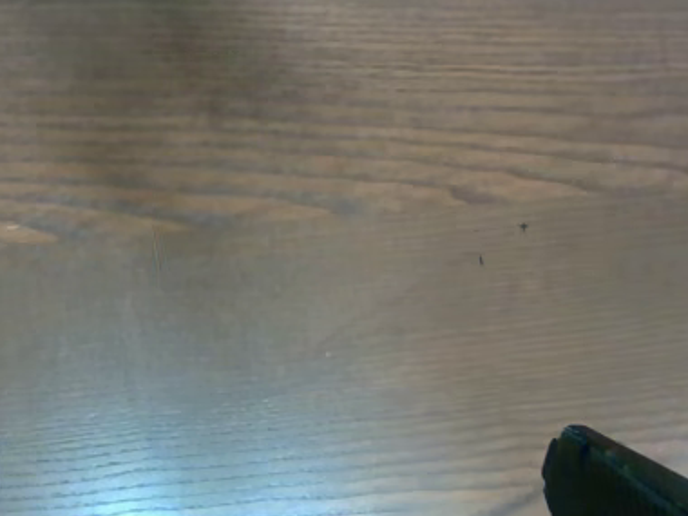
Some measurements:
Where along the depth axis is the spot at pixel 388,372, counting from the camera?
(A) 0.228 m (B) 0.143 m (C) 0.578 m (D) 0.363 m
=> (D) 0.363 m
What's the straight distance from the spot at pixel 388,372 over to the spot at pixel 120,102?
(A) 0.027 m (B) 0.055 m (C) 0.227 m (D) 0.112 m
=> (C) 0.227 m
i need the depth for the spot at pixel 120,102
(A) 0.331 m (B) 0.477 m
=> (A) 0.331 m
